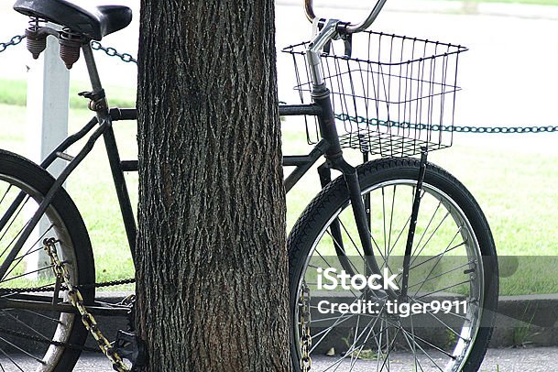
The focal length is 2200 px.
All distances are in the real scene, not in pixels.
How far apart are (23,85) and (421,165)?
11.4 m

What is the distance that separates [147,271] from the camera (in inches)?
241

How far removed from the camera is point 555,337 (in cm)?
923

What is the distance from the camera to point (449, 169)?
1395cm

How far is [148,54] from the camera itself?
594 centimetres

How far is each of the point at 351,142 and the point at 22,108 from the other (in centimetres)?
987

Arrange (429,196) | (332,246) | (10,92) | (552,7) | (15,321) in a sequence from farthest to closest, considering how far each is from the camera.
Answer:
(552,7) → (10,92) → (429,196) → (332,246) → (15,321)

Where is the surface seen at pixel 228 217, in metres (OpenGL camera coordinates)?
(-0.14, -0.09, -5.93)

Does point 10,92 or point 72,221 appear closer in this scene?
point 72,221

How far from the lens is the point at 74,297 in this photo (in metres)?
6.38

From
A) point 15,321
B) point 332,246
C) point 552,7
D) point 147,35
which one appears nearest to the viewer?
point 147,35

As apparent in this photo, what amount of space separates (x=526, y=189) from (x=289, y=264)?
6518mm

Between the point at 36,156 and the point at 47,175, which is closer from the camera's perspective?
the point at 47,175

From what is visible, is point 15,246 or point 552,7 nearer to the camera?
point 15,246

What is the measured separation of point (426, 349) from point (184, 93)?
3282 millimetres

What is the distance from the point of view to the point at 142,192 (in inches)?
241

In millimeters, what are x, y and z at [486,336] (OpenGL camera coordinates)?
(704, -511, -7462)

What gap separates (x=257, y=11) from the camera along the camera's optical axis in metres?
5.82

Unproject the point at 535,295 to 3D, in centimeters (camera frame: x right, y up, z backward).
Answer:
(108, -46, -930)

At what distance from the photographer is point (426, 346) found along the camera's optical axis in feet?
29.2

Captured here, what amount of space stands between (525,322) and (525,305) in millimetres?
73

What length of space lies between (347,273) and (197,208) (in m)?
1.37

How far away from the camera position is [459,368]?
292 inches
